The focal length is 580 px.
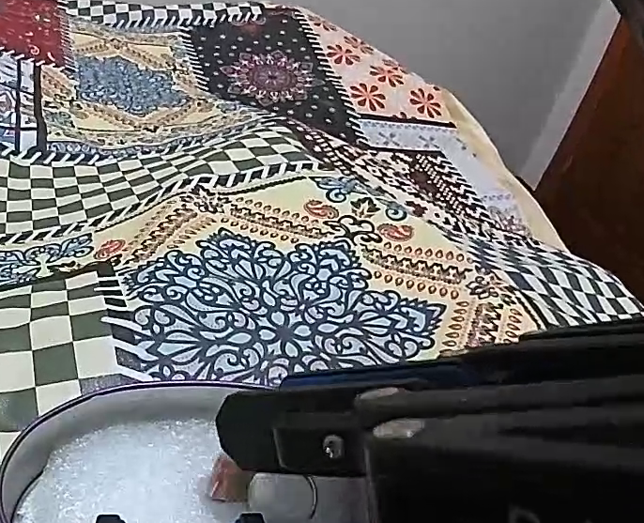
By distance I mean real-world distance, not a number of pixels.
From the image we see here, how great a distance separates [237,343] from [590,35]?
2.18m

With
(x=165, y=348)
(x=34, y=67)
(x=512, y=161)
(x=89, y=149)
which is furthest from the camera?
(x=512, y=161)

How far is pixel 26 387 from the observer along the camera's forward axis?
16.5 cm

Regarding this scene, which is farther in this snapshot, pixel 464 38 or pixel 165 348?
pixel 464 38

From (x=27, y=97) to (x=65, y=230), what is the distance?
189mm

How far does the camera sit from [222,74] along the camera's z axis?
0.59 m

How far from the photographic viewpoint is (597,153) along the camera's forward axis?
6.228 ft

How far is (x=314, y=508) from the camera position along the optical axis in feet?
0.46

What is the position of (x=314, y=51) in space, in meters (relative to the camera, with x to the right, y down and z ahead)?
(0.001, -0.244, 0.640)

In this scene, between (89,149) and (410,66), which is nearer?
(89,149)

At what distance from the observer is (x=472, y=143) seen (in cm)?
63.3

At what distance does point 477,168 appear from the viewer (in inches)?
23.24

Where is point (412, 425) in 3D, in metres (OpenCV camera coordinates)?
(0.012, 0.021, 0.072)

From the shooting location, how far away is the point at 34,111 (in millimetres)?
386

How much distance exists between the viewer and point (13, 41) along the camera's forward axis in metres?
0.45

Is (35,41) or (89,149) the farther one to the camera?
(35,41)

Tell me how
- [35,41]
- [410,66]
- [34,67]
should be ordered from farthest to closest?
[410,66]
[35,41]
[34,67]

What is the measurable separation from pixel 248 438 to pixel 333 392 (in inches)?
1.08

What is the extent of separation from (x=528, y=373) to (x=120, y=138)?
35.4cm

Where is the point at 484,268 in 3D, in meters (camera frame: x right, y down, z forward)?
(0.078, 0.000, 0.268)

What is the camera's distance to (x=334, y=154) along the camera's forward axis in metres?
0.39

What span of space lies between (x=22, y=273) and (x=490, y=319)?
20.3 centimetres
